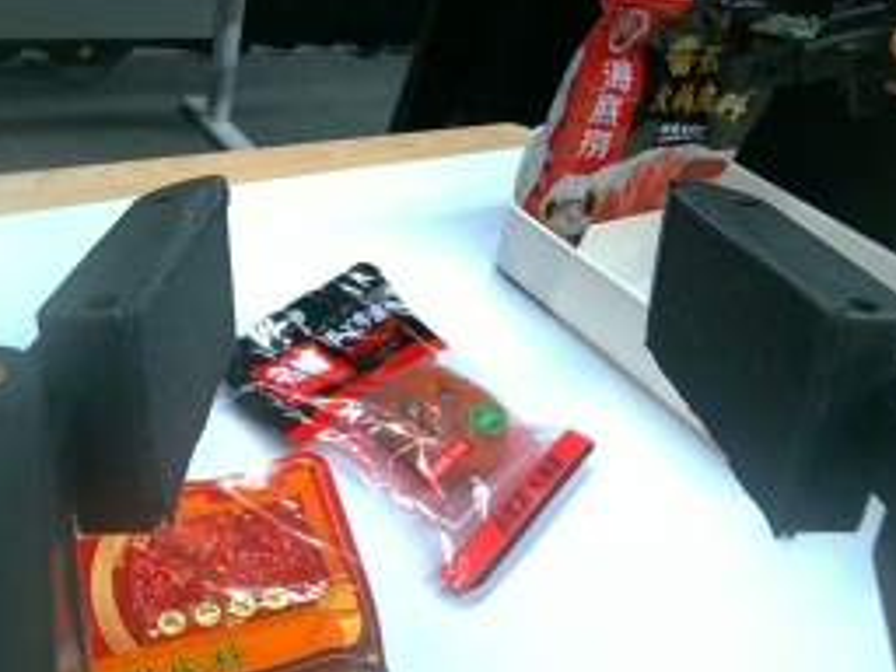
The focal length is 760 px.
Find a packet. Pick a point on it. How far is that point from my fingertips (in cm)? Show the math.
Where the fingertips would meet: at (432, 230), depth ≈ 10.8 cm
Packet: at (344, 376), depth ≈ 35.3 cm
Forward = object depth - fingertip depth = 35.3 - 10.8 = 24.5 cm
Right of the fingertips ≈ -3.0 cm
Down from the fingertips ≈ 5.7 cm
Total distance = sqrt(forward^2 + right^2 + down^2) = sqrt(24.5^2 + (-3.0)^2 + 5.7^2) = 25.3 cm
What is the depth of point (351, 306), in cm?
39.6
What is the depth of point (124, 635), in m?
0.23
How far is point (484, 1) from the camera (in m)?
1.54
